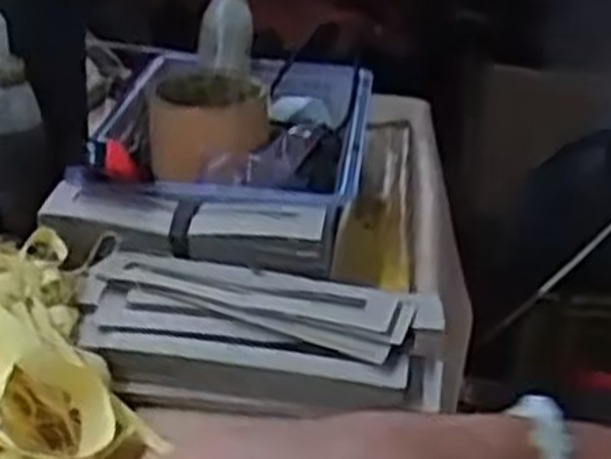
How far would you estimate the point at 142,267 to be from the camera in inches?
21.53

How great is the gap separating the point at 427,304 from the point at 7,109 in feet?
0.858

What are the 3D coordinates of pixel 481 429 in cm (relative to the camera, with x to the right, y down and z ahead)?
(5.0, 5.7, 30.2)

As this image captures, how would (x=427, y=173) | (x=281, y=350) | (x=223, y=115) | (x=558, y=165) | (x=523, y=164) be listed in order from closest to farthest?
(x=281, y=350), (x=223, y=115), (x=427, y=173), (x=558, y=165), (x=523, y=164)

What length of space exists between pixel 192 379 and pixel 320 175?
0.236 metres

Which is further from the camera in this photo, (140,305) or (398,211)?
(398,211)

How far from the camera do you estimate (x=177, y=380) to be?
0.495 meters

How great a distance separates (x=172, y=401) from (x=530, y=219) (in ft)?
1.789

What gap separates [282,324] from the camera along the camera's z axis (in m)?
0.506

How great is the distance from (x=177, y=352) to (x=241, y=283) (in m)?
0.059

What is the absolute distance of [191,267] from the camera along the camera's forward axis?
1.788 ft

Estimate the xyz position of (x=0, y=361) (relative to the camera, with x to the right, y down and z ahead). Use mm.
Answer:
(-136, 59, 449)

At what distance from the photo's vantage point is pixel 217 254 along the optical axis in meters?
0.562

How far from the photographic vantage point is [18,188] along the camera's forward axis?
574 millimetres

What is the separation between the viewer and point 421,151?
814mm

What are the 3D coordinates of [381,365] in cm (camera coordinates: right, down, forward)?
(3.5, 6.4, 48.8)

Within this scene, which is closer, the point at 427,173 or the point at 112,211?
the point at 112,211

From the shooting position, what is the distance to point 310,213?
22.91 inches

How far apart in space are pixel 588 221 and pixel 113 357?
579 mm

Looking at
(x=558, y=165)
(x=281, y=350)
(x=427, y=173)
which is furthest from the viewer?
(x=558, y=165)

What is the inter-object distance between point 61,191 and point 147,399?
0.466 feet

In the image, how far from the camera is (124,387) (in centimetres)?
49.9

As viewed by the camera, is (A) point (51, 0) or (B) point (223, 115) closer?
(A) point (51, 0)
